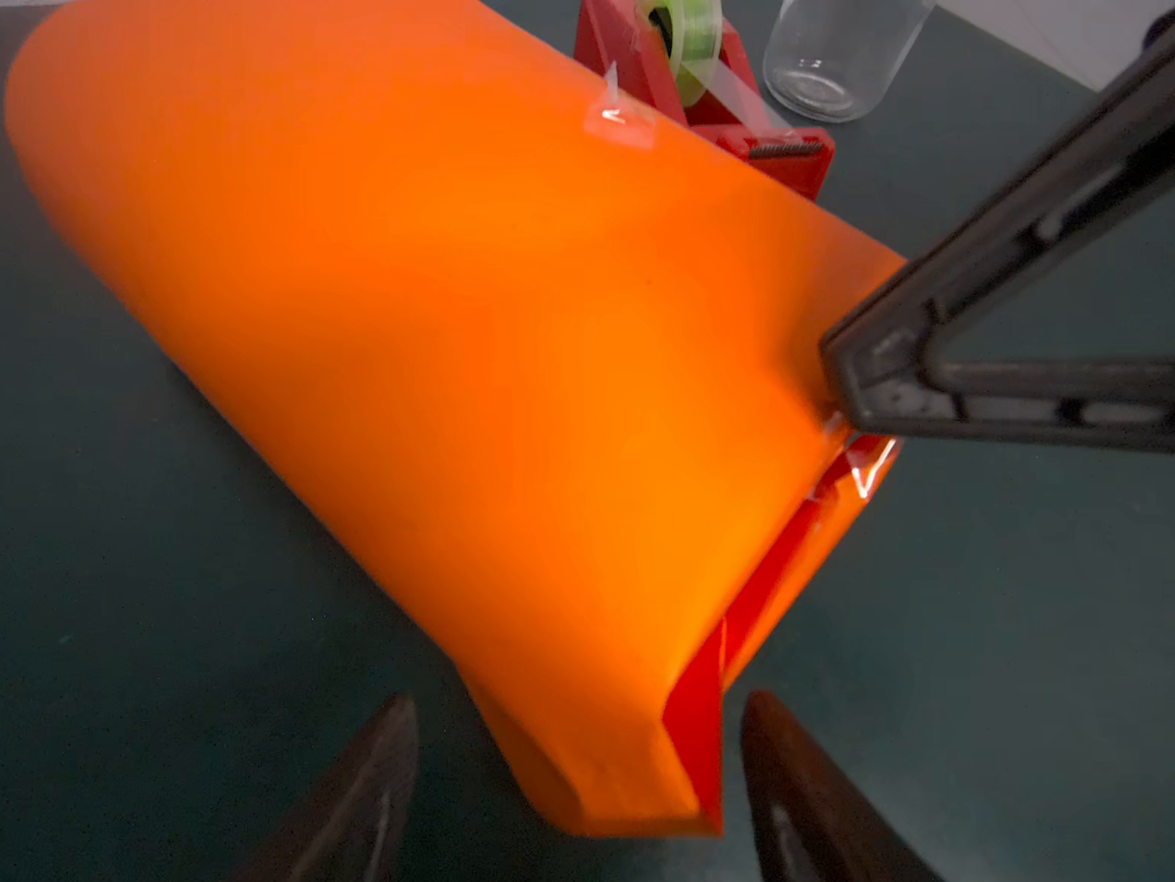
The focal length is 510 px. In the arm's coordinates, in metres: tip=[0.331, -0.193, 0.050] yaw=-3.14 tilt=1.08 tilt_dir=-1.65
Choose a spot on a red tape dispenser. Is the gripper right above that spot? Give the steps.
Red tape dispenser: pixel (672, 48)
Where the gripper would land: (573, 730)
Gap right in the picture ~ 0.038 m
Gap up in the picture ~ 0.229 m
Picture right, in the arm's axes = (cos(yaw), sin(yaw)) = (cos(-3.14), sin(-3.14)) = (-1.000, -0.002)
Picture up, in the arm's axes = (-sin(yaw), cos(yaw)) = (0.002, -1.000)
Move = gap right * picture right + gap up * picture up = 0.038 * (-1.000, -0.002) + 0.229 * (0.002, -1.000) = (-0.038, -0.229) m
Target = tip + move = (0.331, -0.193) + (-0.038, -0.229) = (0.293, -0.422) m
Length of the move = sqrt((-0.038)**2 + (-0.229)**2) = 0.232 m
Lined up (within 0.02 m)? 0.232 >= 0.02, so no
